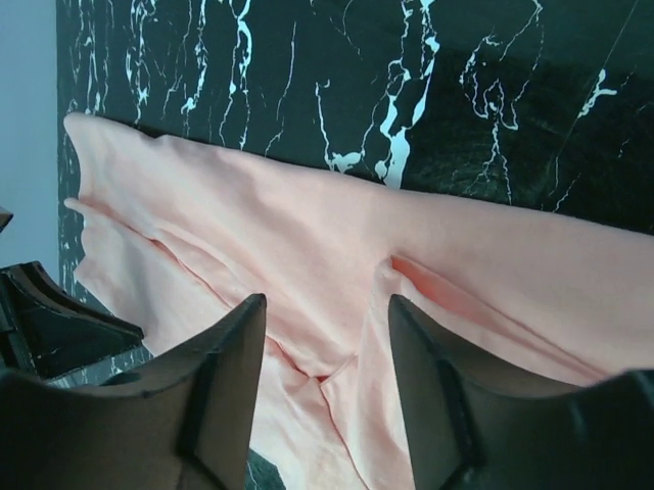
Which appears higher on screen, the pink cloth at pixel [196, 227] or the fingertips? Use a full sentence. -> The pink cloth at pixel [196, 227] is higher in the camera image.
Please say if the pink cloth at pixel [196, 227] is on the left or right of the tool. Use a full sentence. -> The side of the gripper that the pink cloth at pixel [196, 227] is on is the left.
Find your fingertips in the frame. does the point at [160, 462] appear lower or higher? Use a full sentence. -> In the frame, the point at [160, 462] appears lower than the fingertips.
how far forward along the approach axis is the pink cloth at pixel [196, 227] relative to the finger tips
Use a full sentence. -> Looking down the gripper's axis, the fingertips are behind the pink cloth at pixel [196, 227] by 12.8 centimeters.
